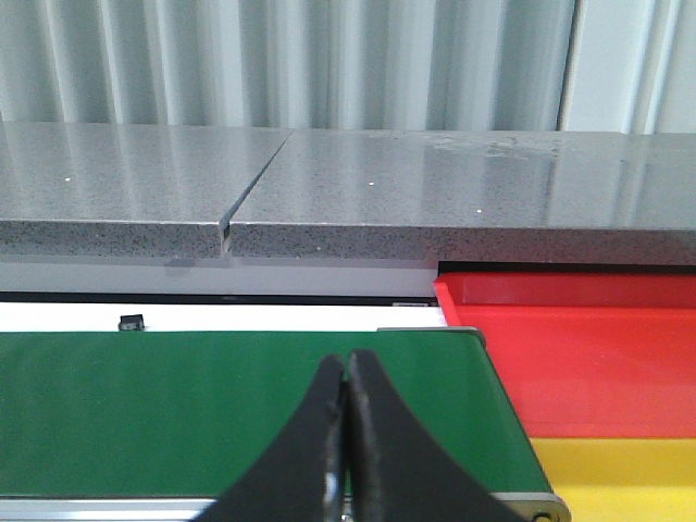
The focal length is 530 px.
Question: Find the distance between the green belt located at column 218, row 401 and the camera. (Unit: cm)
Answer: 31.6

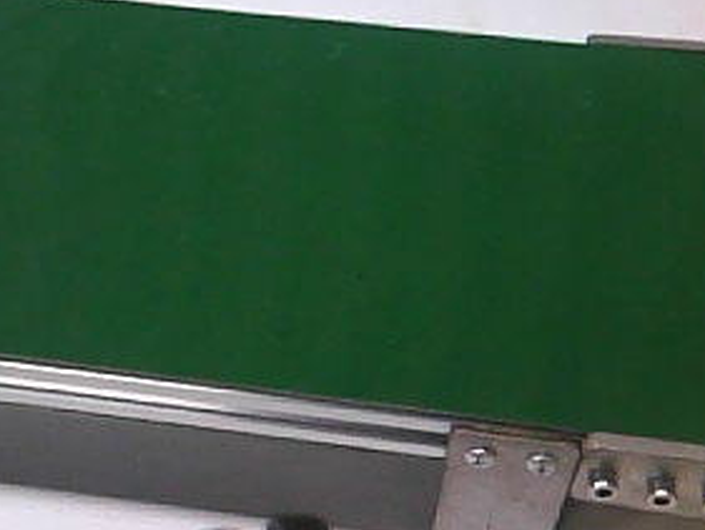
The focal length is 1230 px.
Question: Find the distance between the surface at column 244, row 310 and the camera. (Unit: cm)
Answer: 33.8

